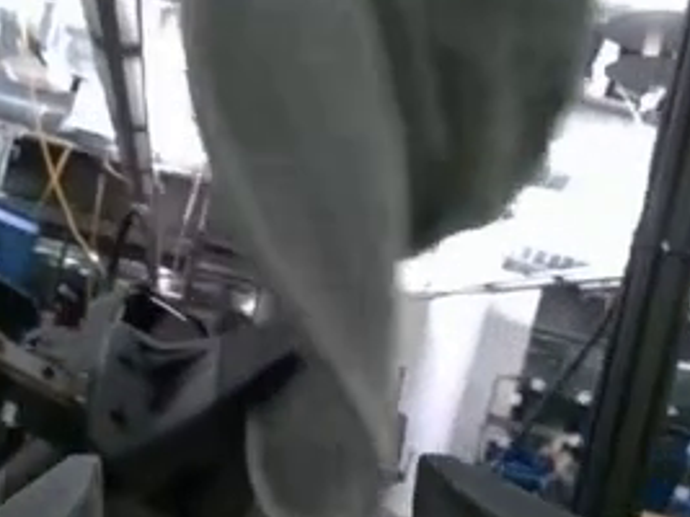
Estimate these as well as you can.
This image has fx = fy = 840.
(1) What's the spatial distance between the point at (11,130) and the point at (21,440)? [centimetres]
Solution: ~561.2 cm
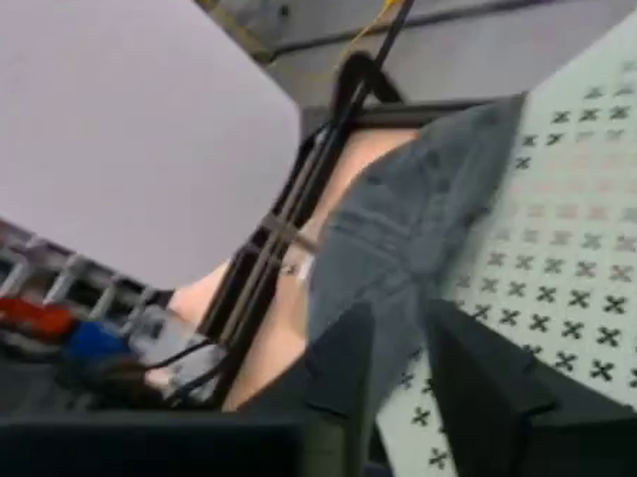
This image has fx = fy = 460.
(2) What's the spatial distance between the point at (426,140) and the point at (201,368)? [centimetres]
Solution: ~36.9 cm
